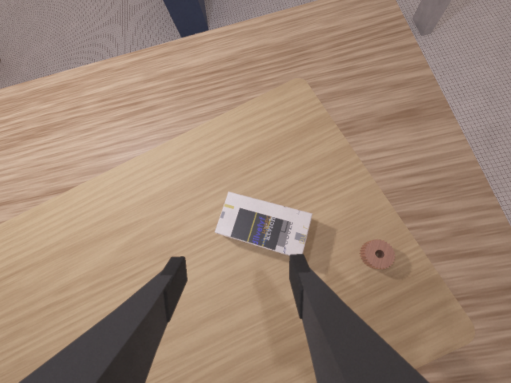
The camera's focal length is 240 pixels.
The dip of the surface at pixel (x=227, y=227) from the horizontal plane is 0°.
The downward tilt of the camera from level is 71°.
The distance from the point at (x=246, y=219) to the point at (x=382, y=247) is 5.5 in.
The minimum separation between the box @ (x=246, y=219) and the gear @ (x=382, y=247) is 2.3 in.
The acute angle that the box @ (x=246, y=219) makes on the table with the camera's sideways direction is 17°.
